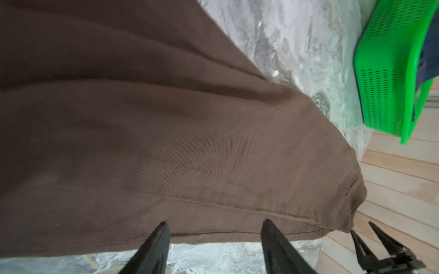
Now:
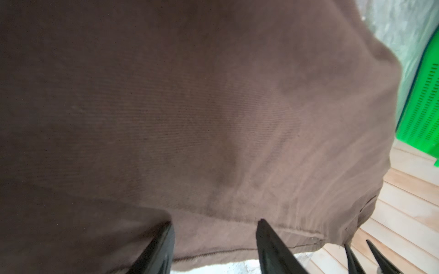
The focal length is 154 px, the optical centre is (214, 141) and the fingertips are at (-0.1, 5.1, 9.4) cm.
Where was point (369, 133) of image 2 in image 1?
[310, 133]
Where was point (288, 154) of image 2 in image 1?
[248, 159]
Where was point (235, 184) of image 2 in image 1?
[215, 182]
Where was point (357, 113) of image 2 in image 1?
[292, 123]
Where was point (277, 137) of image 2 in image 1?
[236, 151]
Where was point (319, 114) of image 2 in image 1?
[263, 131]
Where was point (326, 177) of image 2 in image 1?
[291, 169]
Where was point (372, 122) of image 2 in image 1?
[308, 126]
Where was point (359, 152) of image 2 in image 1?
[313, 147]
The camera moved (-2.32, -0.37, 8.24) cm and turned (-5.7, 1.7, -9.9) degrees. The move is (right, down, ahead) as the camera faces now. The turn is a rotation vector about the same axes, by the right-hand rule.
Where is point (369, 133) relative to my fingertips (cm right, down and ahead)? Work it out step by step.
Same point in image 1: (310, 133)
Lens distortion: small
Without the rotation = (310, 133) rotated by (5.7, -1.7, 9.9) degrees = (305, 134)
Disparity in x = 305 - 369 = -64 px
Pixels from centre = 305 - 214 = 91 px
Depth = (focal length · move right - pixels from centre · move ahead) / disparity = (154 · (-2.32) - 91 · 8.24) / (-64) = (-357.28 - 749.84) / (-64) = -1107.12 / (-64) = 17.3 cm
Right of the camera = (x - centre x) · depth / focal length = (369 - 214) · 17.3 / 154 = 17.4 cm
Down from the camera = (y - centre y) · depth / focal length = (133 - 141) · 17.3 / 154 = -0.9 cm
Offset = (right, down, depth) - fingertips = (17.4, -0.9, 17.3) - (-0.1, 5.1, 9.4) = (17.5, -6.0, 7.9) cm
Would the fingertips close on that exact spot? no
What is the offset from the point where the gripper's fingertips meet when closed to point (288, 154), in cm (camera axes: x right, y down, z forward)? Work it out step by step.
Same point in image 1: (248, 159)
Lens distortion: small
Without the rotation = (248, 159) rotated by (5.7, -1.7, 9.9) degrees = (241, 149)
Disparity in x = 241 - 288 = -47 px
Pixels from centre = 241 - 214 = 27 px
Depth = (focal length · move right - pixels from centre · move ahead) / disparity = (154 · (-2.32) - 27 · 8.24) / (-47) = (-357.28 - 222.48) / (-47) = -579.76 / (-47) = 12.3 cm
Right of the camera = (x - centre x) · depth / focal length = (288 - 214) · 12.3 / 154 = 5.9 cm
Down from the camera = (y - centre y) · depth / focal length = (154 - 141) · 12.3 / 154 = 1.0 cm
Offset = (right, down, depth) - fingertips = (5.9, 1.0, 12.3) - (-0.1, 5.1, 9.4) = (6.0, -4.1, 2.9) cm
Would the fingertips close on that exact spot? no
